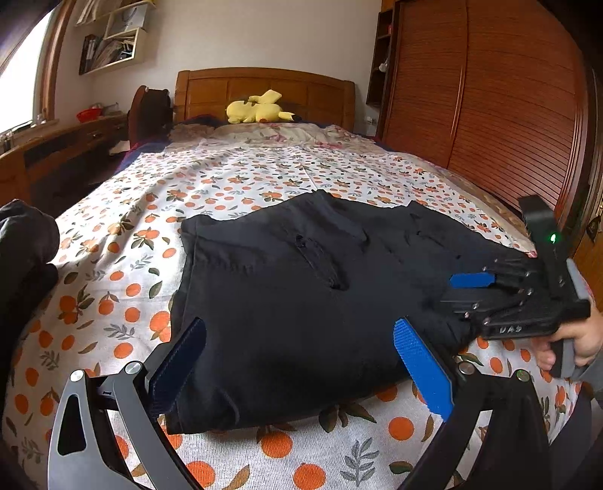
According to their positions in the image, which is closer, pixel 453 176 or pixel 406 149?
pixel 453 176

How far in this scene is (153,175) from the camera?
600mm

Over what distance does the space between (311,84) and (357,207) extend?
1769 millimetres

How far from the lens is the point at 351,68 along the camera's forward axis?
1.566 m

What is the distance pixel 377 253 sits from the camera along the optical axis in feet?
0.839

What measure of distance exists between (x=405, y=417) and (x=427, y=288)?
137 mm

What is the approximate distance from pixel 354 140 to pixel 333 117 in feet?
1.542

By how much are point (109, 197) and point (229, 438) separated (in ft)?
1.942

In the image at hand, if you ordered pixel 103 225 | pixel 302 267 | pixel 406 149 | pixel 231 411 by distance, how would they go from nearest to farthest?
pixel 231 411
pixel 302 267
pixel 103 225
pixel 406 149

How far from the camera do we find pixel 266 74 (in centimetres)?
142.5

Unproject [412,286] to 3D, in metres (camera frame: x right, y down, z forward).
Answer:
(0.116, 0.034, 0.217)

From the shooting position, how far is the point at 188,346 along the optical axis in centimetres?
8.7

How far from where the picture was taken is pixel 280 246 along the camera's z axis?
0.820ft

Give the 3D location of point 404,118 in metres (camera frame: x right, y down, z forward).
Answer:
(0.724, -0.935, 1.296)

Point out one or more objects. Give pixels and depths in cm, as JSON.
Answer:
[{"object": "bed", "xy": [264, 177], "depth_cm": 58.0}]

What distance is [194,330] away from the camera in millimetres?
95

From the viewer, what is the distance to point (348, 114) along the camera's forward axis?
1.727 meters

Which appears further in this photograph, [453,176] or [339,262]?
[453,176]
